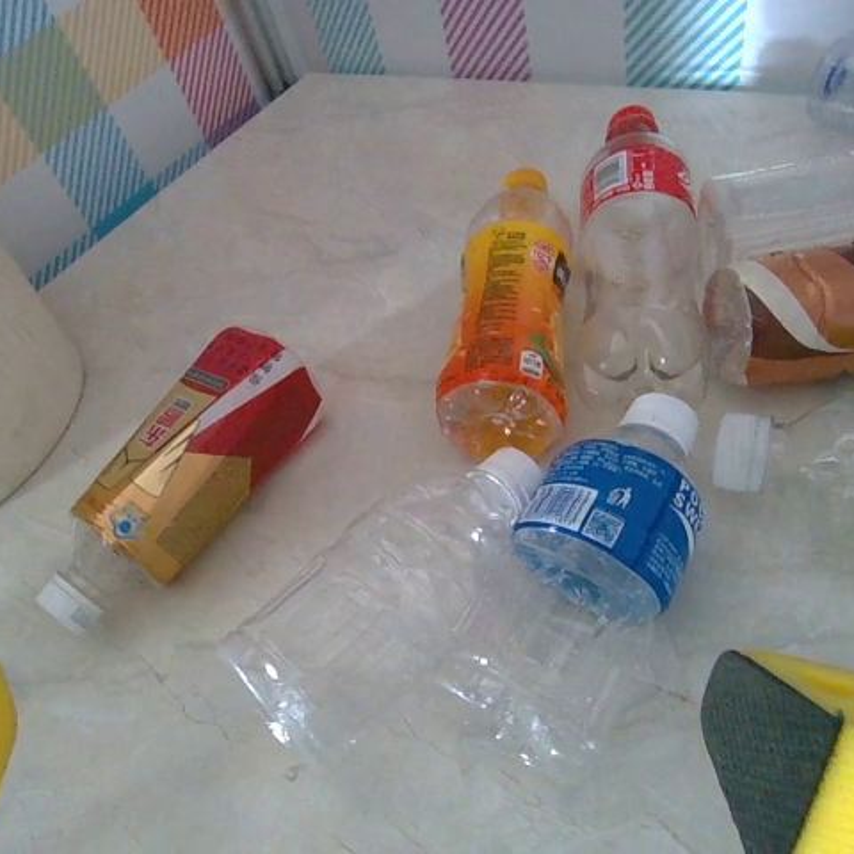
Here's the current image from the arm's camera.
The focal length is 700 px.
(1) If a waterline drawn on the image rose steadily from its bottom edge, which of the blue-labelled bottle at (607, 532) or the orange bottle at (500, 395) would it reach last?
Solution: the orange bottle
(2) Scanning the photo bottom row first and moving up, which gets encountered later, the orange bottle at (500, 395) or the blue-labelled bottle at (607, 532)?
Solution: the orange bottle
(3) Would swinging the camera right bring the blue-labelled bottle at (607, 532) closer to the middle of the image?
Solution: yes
